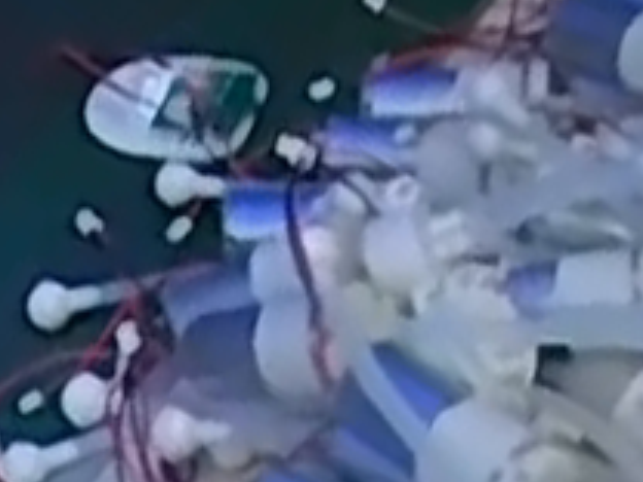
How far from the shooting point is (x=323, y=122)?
0.64m

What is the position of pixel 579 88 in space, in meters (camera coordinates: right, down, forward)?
(0.079, -0.047, 0.631)

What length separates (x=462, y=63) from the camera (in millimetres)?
645

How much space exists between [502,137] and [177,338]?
11.3 cm

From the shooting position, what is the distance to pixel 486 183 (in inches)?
23.91

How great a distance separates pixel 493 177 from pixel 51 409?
0.479ft

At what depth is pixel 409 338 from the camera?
500mm

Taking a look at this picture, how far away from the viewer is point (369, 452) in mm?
503

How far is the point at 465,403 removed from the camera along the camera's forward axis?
483 millimetres

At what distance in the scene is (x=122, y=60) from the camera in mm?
699

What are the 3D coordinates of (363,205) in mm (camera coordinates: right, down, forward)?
(12, -10, 571)

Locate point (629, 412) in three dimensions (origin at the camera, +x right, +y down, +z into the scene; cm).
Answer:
(7.7, 4.3, 51.8)

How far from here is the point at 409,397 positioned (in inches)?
18.94

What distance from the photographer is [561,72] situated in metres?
0.63
